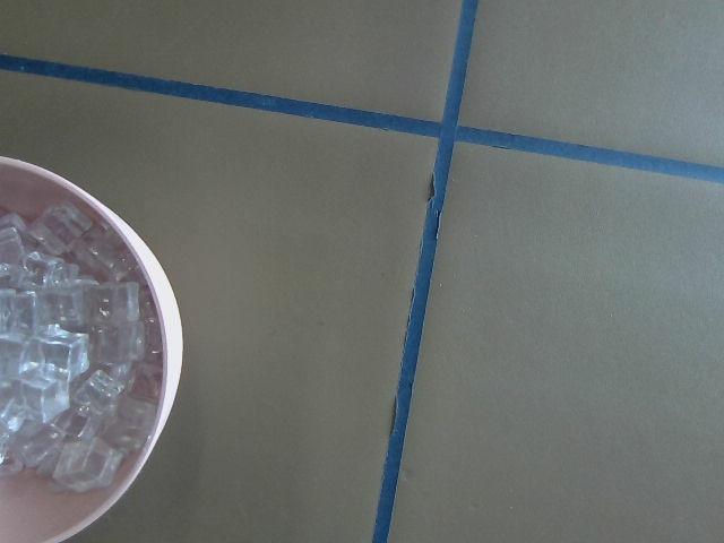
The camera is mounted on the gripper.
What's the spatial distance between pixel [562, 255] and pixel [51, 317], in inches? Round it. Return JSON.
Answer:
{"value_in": 12}
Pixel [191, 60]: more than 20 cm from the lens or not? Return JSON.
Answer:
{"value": true}
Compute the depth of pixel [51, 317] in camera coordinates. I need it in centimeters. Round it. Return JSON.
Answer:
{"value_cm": 29}
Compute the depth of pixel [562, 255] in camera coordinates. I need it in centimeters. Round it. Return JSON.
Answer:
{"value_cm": 35}
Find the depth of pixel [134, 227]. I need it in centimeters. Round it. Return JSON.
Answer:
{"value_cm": 35}
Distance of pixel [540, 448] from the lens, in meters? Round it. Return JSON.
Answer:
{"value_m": 0.35}
